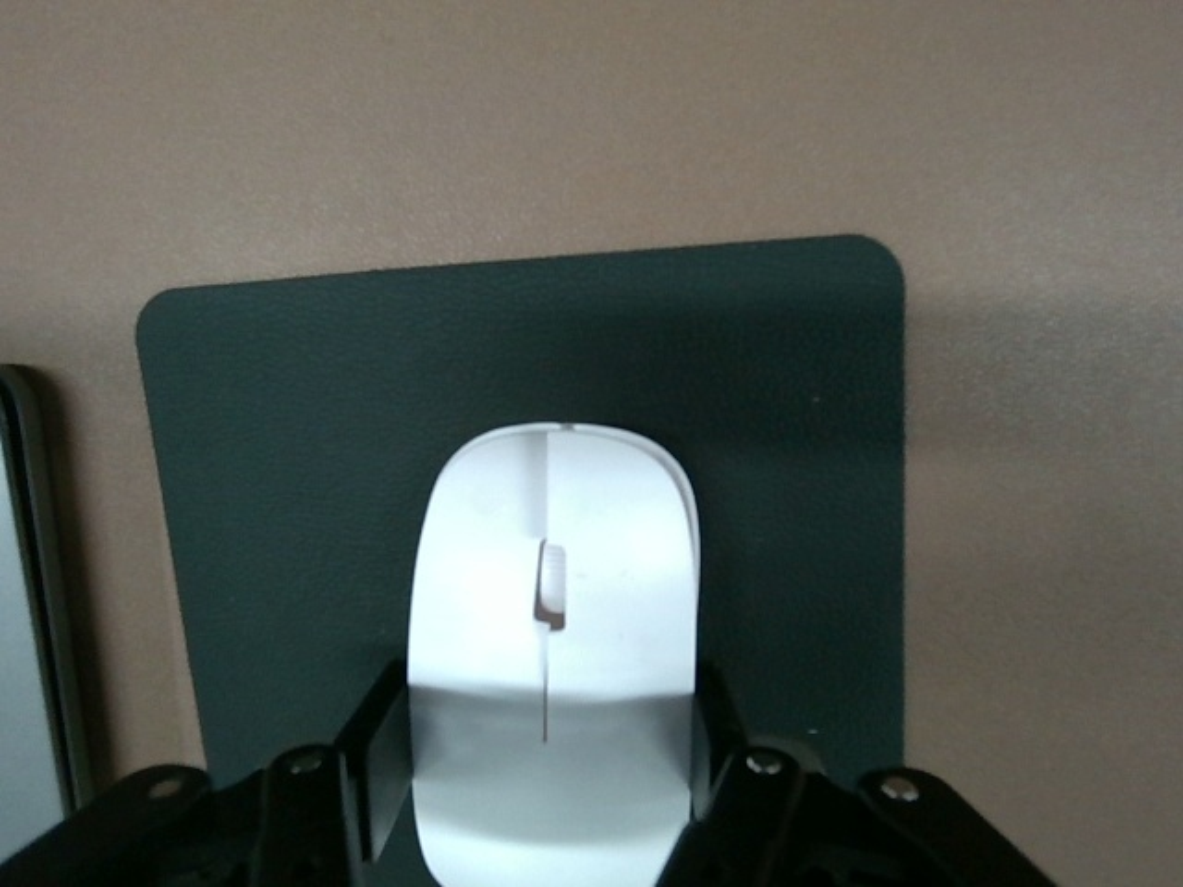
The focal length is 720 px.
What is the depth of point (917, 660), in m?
0.157
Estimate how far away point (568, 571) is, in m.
0.133
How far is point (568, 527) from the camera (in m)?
0.133
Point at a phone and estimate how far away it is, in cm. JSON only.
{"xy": [43, 749], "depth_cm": 15.9}
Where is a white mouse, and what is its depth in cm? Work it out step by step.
Position in the image: (557, 564)
Opposite edges: (409, 655), (694, 655)
Apparent span = 694 - 409 = 285 px
Actual span ≈ 5.4 cm
Depth = focal length * actual span / apparent span = 720 * 5.4 / 285 = 13.6 cm
